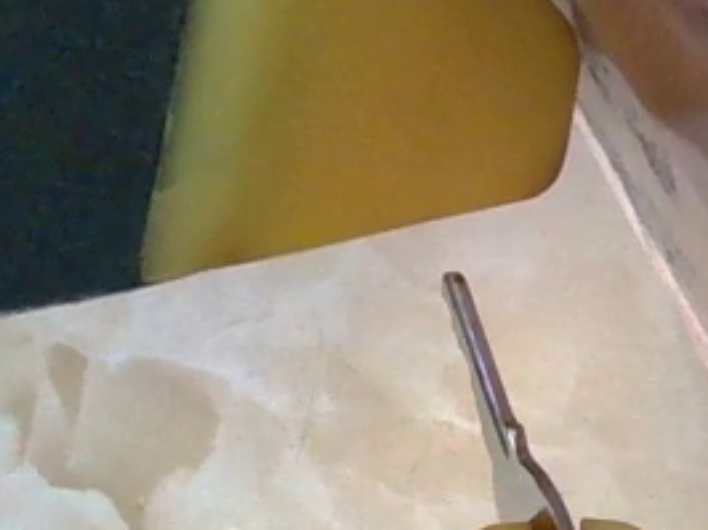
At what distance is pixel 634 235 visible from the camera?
6.13 inches

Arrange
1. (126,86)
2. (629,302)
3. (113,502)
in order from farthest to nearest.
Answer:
(113,502) > (629,302) > (126,86)

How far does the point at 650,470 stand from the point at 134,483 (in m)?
0.085

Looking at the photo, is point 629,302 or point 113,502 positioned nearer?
point 629,302

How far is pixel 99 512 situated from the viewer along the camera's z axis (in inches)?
7.21

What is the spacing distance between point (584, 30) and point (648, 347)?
0.075 metres

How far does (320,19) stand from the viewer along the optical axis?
6.8 cm

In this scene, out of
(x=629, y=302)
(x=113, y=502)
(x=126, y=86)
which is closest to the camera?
(x=126, y=86)

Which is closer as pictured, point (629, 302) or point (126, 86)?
point (126, 86)

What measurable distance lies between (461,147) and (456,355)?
88 millimetres

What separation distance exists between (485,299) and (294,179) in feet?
0.322

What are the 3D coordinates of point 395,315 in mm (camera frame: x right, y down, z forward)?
(7, 8, 170)

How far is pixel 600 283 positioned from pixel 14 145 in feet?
0.354

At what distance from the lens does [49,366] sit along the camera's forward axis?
198mm

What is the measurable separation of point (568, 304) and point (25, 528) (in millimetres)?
99

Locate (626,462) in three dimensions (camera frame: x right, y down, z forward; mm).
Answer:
(38, 28, 146)

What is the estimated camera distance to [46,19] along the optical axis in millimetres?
63

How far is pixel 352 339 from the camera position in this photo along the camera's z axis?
17.2 centimetres

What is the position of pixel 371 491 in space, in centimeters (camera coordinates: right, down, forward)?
(0.3, 3.4, 16.2)

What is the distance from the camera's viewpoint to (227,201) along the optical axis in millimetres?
68

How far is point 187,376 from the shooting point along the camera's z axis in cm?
18.4

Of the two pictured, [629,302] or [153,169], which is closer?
[153,169]

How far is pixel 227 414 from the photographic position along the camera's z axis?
0.178m
